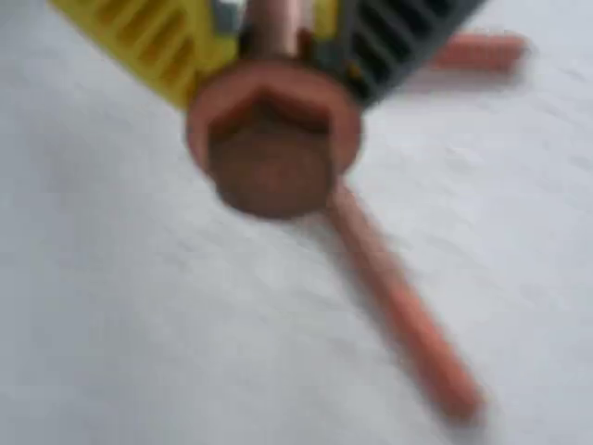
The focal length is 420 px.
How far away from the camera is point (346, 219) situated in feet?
0.650

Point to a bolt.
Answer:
[273, 153]
